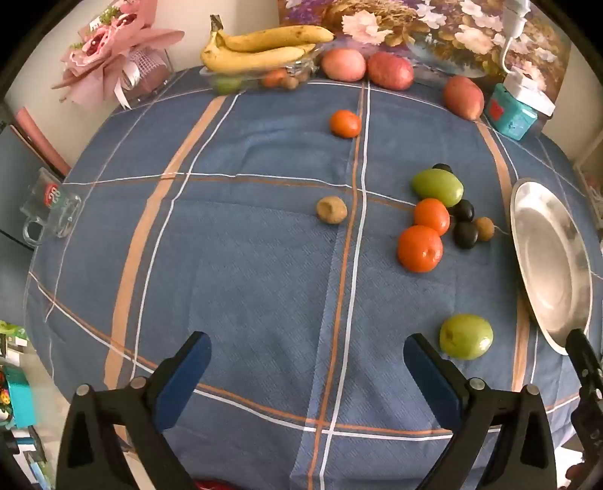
Would a block dropped immediately to the image-right of the small brown fruit near (x=331, y=210) crowd the space between the small brown fruit near (x=331, y=210) and the green fruit near (x=466, y=336)?
Yes

If the arm is centered on the small brown fruit near (x=331, y=210) and needs to be centered on the green fruit near (x=466, y=336), does it move right or left in the camera view?
Right

